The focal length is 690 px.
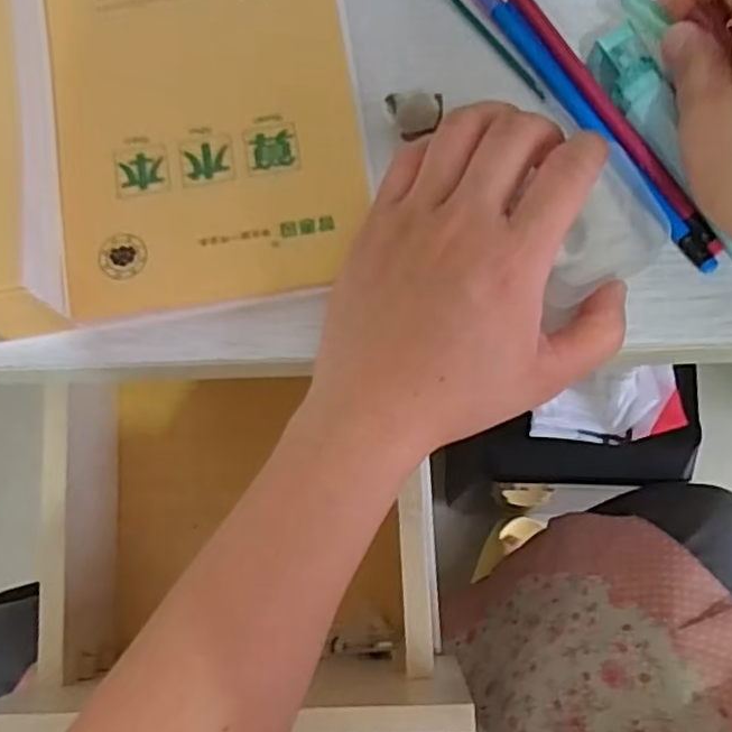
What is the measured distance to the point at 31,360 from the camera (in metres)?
0.296

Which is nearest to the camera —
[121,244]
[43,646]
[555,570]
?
[121,244]

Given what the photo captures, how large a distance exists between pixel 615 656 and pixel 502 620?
0.496 feet

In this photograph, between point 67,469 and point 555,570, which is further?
point 555,570

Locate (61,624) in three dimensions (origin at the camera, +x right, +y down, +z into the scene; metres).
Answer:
(-0.204, 0.173, 0.444)

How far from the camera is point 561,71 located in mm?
318

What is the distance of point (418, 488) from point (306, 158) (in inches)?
8.90

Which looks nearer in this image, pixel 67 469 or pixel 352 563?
pixel 352 563

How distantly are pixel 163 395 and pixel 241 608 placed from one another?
0.364 meters

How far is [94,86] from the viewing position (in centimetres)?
31.6

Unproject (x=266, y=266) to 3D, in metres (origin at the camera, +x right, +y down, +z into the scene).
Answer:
(-0.041, -0.040, 0.292)

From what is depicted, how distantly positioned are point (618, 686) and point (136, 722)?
0.358 meters

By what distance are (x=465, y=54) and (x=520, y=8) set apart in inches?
1.22

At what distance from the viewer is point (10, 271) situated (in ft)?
0.826

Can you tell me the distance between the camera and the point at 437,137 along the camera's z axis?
260 mm

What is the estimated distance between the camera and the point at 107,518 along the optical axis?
0.524 meters

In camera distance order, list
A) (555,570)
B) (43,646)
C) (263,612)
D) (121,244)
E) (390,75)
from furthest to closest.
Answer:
1. (555,570)
2. (43,646)
3. (390,75)
4. (121,244)
5. (263,612)

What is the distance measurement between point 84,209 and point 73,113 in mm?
48

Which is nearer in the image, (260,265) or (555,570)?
(260,265)

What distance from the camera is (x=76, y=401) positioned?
1.570 ft

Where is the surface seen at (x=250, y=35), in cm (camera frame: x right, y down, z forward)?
(-5.0, -14.2, 31.9)

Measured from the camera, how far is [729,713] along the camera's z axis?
1.409ft

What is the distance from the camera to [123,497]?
54.8cm
